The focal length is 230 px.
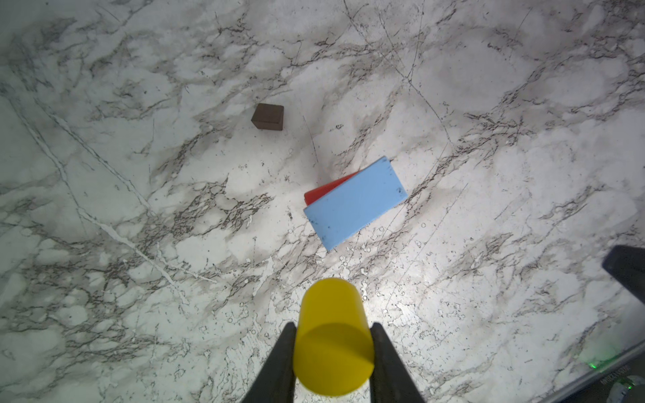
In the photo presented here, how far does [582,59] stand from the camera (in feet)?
0.949

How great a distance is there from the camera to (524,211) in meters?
0.291

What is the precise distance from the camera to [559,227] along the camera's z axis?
0.296 m

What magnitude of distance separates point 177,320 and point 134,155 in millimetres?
185

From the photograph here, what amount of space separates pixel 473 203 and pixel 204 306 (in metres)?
0.350

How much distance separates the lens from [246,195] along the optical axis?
0.266 m

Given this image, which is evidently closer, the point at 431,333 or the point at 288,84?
the point at 288,84

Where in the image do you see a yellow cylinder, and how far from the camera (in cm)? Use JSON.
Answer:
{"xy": [331, 343], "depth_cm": 7.8}

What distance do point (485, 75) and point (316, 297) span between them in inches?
13.00

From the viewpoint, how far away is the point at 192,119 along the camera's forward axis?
258mm

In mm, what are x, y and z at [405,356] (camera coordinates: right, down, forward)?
(94, 178, 287)

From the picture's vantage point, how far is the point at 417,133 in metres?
0.278

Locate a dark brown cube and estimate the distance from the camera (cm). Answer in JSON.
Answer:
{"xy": [267, 116], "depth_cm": 24.4}

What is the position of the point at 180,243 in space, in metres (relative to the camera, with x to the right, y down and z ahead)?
(-0.176, 0.040, 0.262)

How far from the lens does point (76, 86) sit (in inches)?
9.77

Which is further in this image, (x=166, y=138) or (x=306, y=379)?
(x=166, y=138)

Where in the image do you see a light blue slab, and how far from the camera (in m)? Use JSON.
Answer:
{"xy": [355, 202], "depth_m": 0.139}

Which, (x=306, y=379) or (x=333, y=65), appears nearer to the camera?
(x=306, y=379)

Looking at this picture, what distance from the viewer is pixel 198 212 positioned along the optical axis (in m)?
0.262

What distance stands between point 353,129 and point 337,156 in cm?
3.6
